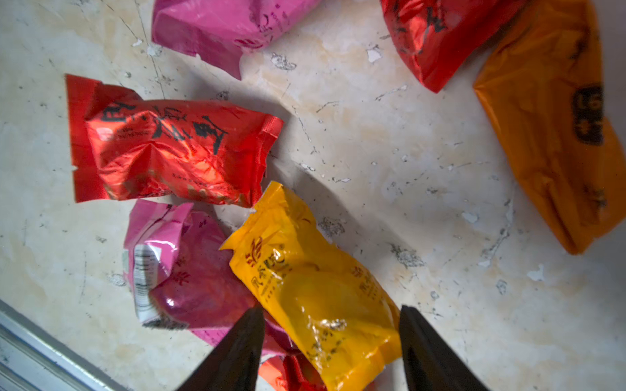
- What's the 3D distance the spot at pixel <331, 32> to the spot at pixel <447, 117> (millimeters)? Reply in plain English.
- The distance from the spot at pixel <331, 32> to the spot at pixel <447, 117> is 81 mm.
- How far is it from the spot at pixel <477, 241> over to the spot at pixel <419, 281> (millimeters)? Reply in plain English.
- Measured point to point, the spot at pixel <477, 241> and the spot at pixel <419, 281> are 44 mm apart.
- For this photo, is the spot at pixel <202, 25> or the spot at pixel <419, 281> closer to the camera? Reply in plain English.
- When the spot at pixel <202, 25> and the spot at pixel <419, 281> are compared by distance to the camera, the closer is the spot at pixel <202, 25>.
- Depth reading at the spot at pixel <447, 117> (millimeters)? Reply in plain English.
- The picture puts the spot at pixel <447, 117> at a depth of 131 mm.
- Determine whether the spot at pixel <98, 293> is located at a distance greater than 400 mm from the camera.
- Nope
